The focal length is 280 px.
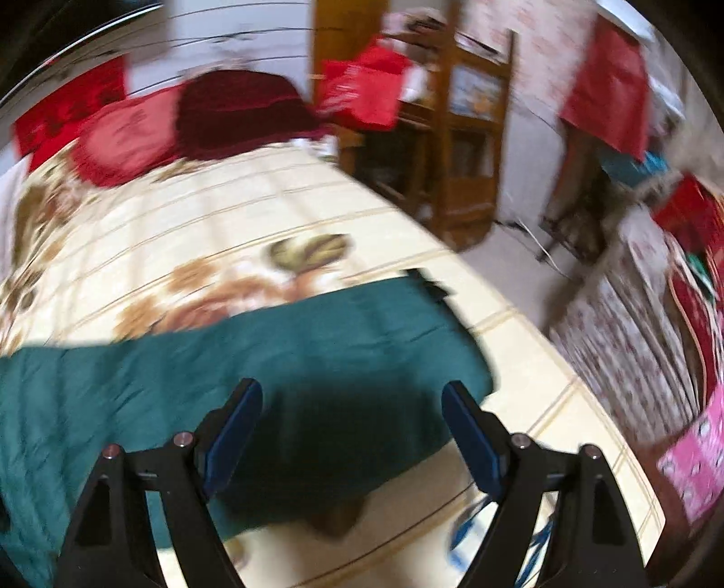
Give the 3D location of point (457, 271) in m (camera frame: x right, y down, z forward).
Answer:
(0.107, -0.037, 0.259)

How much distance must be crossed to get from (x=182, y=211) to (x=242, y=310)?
0.755ft

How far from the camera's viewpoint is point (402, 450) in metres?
0.130

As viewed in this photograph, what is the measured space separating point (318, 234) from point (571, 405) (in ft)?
0.972

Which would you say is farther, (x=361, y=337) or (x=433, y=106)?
(x=433, y=106)

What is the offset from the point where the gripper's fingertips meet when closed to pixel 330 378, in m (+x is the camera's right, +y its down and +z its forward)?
(-0.012, 0.003, 0.024)

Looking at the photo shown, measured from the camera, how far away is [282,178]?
15.02 inches

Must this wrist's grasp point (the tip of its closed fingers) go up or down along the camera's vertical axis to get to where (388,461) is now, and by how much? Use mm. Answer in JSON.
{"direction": "down", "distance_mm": 42}

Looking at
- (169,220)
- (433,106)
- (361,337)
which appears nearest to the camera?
(361,337)

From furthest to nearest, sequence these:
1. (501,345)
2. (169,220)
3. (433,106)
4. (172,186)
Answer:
(433,106) → (172,186) → (169,220) → (501,345)

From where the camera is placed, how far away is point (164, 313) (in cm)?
20.6

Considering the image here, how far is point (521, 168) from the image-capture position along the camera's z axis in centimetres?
82.2

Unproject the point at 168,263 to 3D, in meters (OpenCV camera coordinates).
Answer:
(-0.194, -0.049, 0.248)

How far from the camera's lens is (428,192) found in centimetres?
81.4

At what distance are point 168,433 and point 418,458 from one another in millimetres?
141

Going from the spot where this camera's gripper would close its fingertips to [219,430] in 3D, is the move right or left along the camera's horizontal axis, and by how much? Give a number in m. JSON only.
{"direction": "left", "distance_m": 0.042}

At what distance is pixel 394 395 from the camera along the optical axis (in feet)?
0.483

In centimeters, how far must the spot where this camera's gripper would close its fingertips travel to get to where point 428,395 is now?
4.8

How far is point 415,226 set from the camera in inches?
12.09

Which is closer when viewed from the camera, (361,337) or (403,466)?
(403,466)

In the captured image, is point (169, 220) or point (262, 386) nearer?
point (262, 386)

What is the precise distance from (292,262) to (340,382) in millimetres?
141

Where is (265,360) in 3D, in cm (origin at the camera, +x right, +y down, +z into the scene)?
(-5.1, 3.1, 16.0)

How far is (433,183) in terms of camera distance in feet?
2.484

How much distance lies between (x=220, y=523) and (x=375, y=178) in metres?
1.189

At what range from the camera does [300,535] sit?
0.372 ft

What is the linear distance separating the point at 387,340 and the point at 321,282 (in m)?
0.095
